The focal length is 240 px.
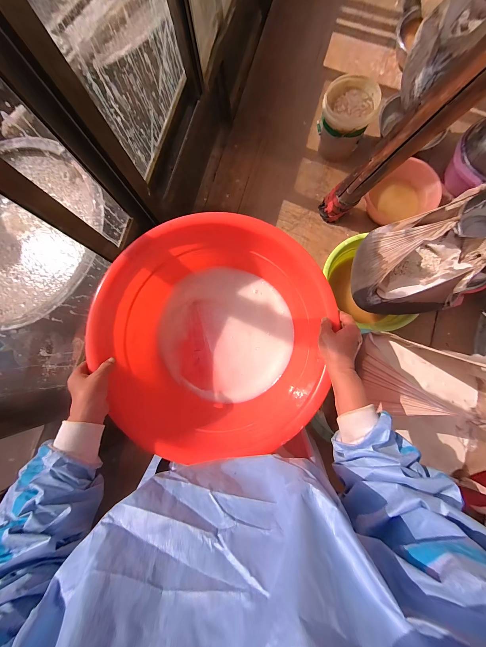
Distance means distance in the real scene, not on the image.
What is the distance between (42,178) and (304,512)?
5.406ft

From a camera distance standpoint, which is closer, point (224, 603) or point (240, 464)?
point (224, 603)

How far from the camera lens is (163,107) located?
36.04 inches

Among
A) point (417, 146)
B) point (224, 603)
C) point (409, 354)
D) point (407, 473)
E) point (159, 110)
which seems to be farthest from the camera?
point (159, 110)

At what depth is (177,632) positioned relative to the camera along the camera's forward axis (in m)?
0.15

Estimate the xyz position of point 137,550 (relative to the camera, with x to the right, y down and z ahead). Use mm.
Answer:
(-85, 183, 189)

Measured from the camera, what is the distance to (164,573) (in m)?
0.18

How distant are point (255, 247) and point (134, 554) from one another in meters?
0.49

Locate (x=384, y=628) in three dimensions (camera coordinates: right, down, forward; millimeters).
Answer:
(87, 188, 145)

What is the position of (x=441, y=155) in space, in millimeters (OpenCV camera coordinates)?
(1069, -905, 1267)

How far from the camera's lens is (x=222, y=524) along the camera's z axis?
0.21 meters

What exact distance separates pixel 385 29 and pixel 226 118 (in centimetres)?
115.8

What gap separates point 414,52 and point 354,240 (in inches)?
31.87

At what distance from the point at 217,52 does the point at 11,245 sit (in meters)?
1.29

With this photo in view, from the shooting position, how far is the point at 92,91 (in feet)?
2.04

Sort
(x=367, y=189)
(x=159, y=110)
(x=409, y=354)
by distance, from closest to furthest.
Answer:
(x=409, y=354)
(x=159, y=110)
(x=367, y=189)

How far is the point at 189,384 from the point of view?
595 millimetres

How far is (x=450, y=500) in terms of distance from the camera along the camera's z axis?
271 millimetres

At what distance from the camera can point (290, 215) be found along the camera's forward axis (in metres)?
1.35

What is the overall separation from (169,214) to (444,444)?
1247 mm

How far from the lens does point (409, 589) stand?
17.3cm

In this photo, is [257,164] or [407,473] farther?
[257,164]

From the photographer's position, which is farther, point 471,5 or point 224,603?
point 471,5
